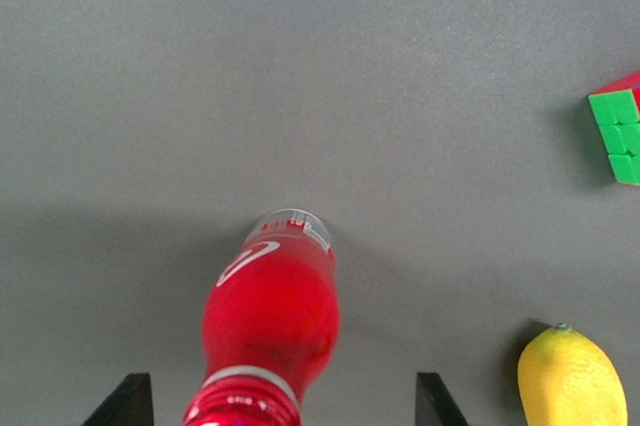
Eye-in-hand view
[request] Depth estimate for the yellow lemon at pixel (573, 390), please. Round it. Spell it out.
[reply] Twenty-five centimetres
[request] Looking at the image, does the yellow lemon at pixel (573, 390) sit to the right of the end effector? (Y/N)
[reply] Y
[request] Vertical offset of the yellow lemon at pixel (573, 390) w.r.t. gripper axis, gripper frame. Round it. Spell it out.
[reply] Down: five centimetres
